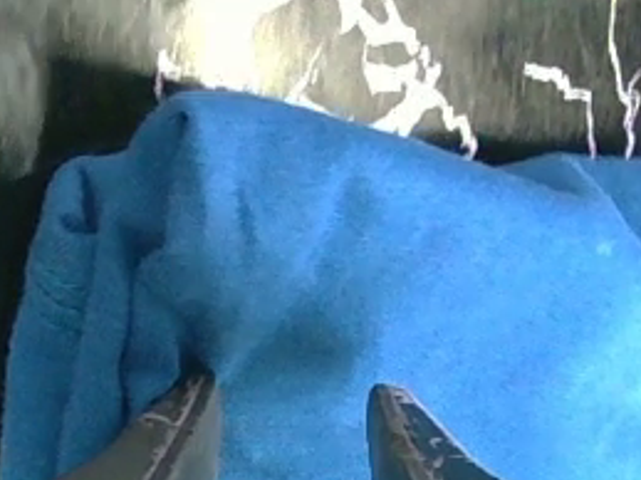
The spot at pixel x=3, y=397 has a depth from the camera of 13.7 cm.
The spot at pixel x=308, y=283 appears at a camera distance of 14.0 cm.
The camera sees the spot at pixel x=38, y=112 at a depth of 13.0 cm.
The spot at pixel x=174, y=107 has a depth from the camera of 12.8 cm.
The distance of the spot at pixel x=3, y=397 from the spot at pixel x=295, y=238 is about 4.8 cm.
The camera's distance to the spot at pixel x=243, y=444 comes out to 14.9 cm.
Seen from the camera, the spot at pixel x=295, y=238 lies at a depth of 13.6 cm.
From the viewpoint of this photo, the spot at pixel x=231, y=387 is 14.4 cm away.
